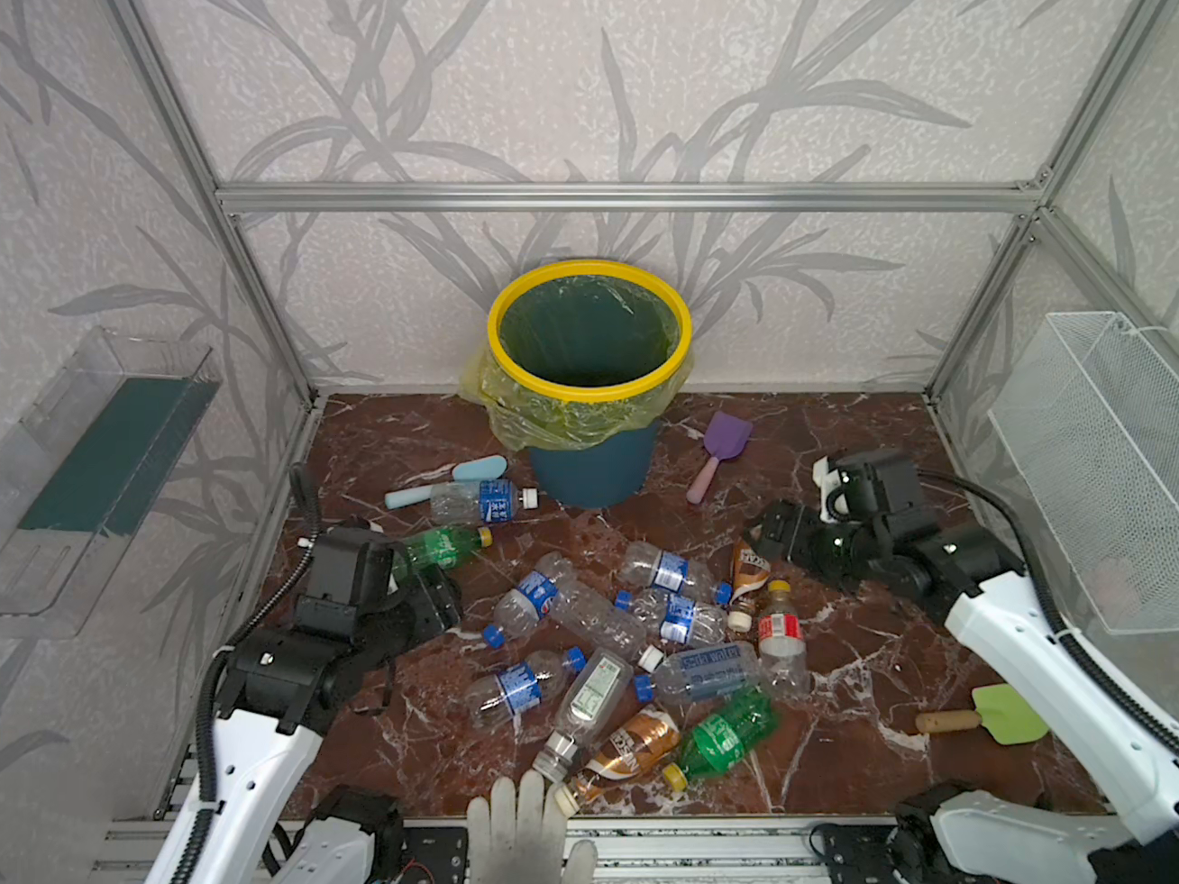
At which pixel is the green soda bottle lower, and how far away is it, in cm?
(718, 746), 78.2 cm
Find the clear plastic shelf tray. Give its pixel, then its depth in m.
(68, 492), 0.682 m
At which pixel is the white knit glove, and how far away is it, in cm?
(518, 854), 75.5 cm
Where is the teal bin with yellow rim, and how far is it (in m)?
(583, 355), 1.075 m
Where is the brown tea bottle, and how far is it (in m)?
(648, 741), 0.790 m
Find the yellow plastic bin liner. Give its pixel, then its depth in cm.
(528, 421), 87.9 cm
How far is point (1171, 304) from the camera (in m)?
0.788
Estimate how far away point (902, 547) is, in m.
0.568
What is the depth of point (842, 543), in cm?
66.5
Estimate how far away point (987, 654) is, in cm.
51.7
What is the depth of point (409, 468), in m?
1.129
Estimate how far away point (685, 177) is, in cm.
97.4
